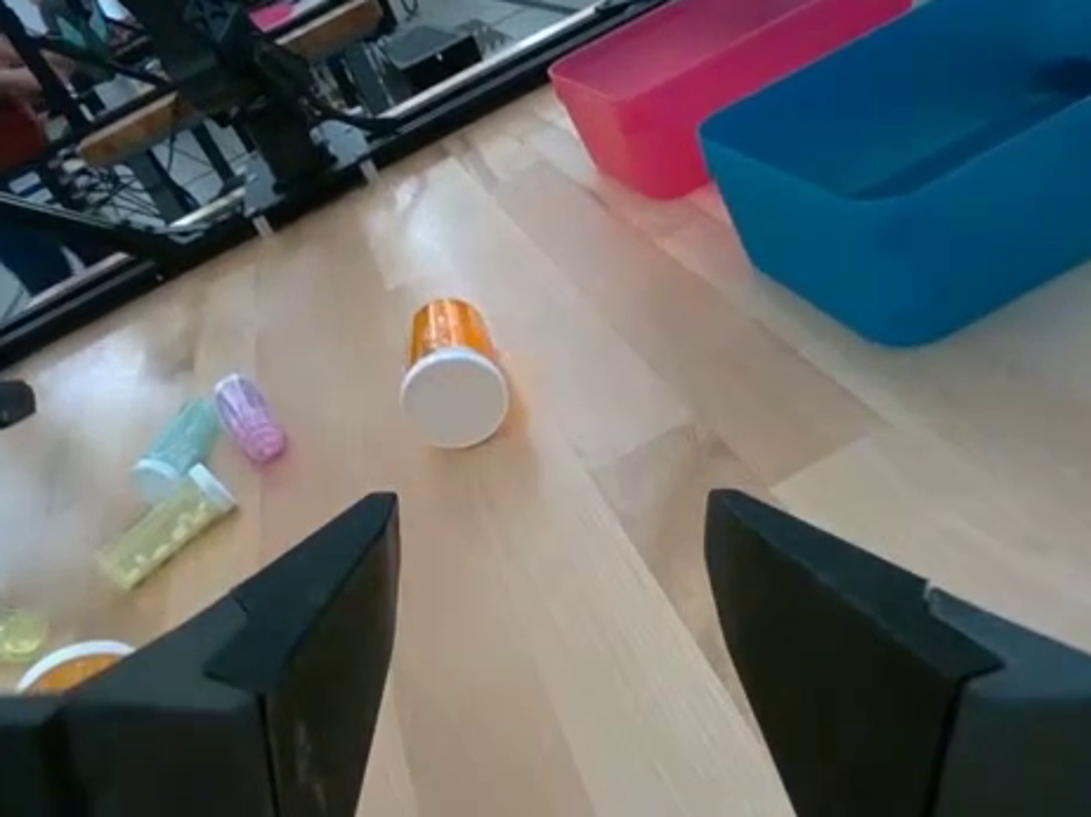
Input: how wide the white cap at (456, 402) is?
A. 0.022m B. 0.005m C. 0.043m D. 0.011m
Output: C.
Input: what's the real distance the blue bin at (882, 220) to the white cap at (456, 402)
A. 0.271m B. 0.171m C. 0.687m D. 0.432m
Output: B.
